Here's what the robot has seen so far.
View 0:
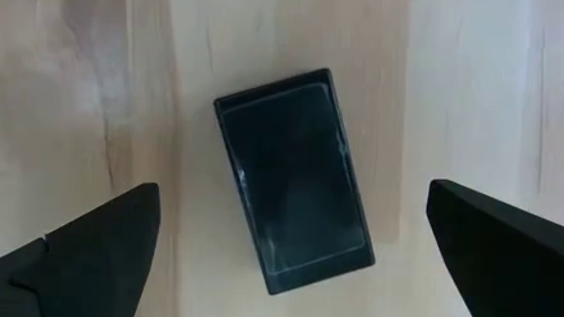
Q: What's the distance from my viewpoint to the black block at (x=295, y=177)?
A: approx. 121 millimetres
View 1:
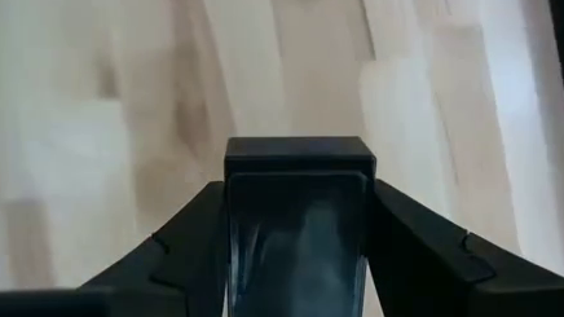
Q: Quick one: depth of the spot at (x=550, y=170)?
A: approx. 271 millimetres
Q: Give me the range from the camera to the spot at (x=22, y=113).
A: approx. 204 millimetres
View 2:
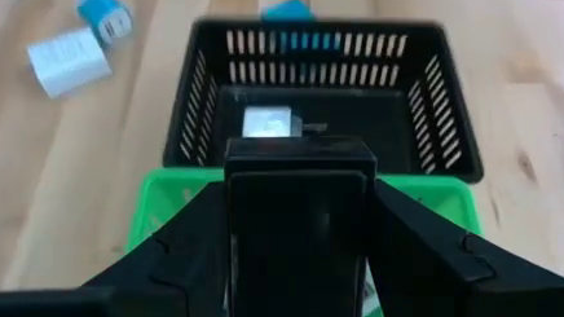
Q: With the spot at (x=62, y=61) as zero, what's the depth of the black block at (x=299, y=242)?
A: approx. -186 millimetres
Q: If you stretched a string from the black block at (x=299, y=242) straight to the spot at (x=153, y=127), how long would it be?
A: approx. 209 millimetres
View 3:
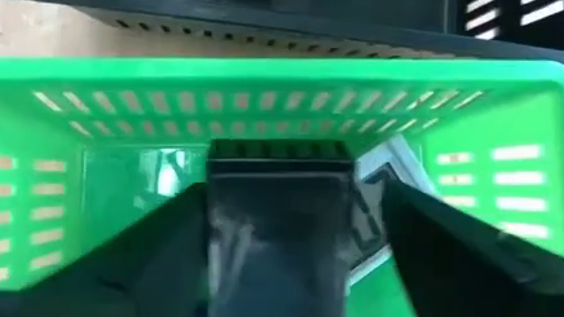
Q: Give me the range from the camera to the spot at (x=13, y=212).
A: approx. 108 millimetres
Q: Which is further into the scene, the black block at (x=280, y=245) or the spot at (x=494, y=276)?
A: the black block at (x=280, y=245)
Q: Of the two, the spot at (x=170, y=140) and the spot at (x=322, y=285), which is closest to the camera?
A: the spot at (x=322, y=285)
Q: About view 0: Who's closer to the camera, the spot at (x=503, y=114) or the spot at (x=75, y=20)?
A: the spot at (x=75, y=20)
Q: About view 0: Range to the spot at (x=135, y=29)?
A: approx. 122 millimetres
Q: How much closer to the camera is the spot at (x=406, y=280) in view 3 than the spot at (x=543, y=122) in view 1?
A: 174 millimetres
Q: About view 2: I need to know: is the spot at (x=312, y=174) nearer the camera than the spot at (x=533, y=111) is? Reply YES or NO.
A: YES
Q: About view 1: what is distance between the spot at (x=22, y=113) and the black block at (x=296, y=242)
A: approx. 175 millimetres
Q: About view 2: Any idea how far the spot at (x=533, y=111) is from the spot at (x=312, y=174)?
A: approx. 259 millimetres
